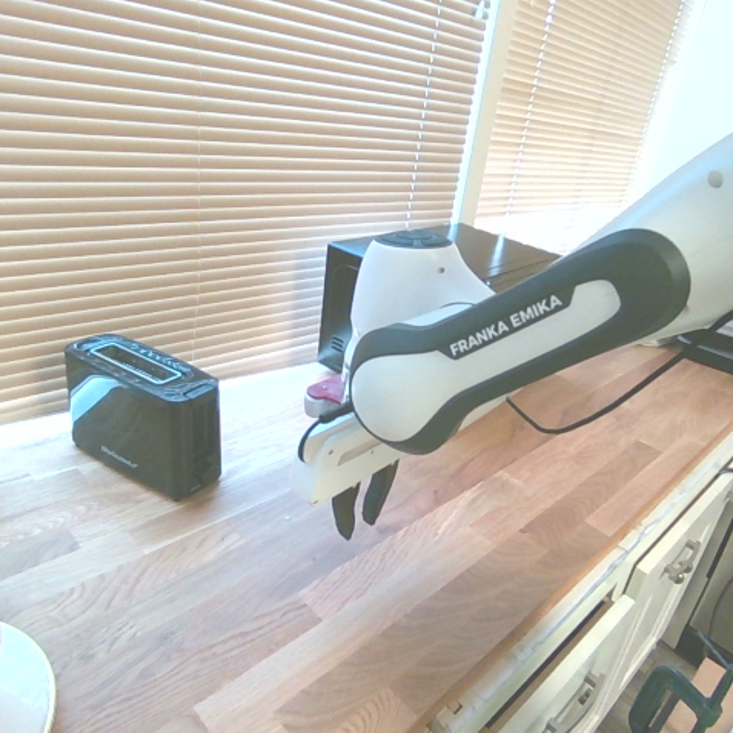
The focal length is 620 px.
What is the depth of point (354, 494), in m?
0.640
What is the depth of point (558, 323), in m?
0.367
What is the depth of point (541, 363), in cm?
37.8
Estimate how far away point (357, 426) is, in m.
0.577
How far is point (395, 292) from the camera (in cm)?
51.7
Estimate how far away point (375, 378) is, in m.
0.434
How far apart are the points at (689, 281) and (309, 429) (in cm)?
33.6
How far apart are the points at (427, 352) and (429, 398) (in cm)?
3.2
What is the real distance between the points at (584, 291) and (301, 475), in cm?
32.7
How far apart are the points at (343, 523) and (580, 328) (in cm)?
40.3
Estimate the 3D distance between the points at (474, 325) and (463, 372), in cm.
3.3
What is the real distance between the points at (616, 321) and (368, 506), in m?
0.437
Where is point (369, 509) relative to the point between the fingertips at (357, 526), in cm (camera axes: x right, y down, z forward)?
1.4, -1.8, 0.4
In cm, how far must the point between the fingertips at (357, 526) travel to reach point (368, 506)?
2.5
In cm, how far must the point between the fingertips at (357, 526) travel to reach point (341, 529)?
3.0
